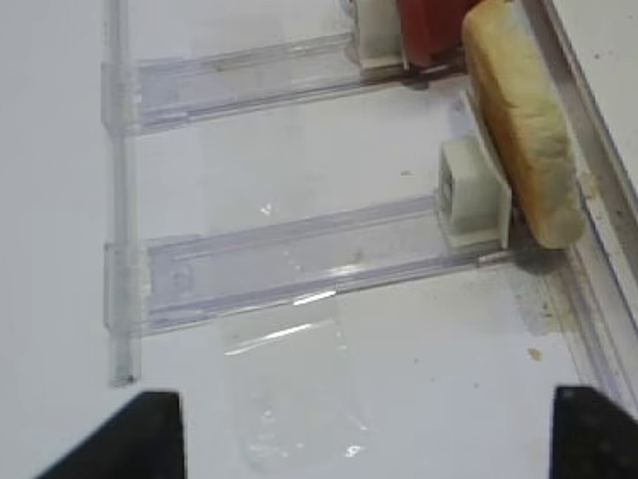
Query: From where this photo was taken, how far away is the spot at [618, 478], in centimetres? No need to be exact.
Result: 9 centimetres
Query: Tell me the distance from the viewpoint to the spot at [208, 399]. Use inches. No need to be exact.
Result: 12 inches
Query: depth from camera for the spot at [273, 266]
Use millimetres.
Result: 328 millimetres
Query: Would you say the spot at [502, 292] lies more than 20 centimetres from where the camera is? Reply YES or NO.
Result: YES
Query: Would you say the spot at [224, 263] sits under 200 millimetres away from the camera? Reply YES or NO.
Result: NO
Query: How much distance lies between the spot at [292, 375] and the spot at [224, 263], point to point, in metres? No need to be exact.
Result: 0.06 metres
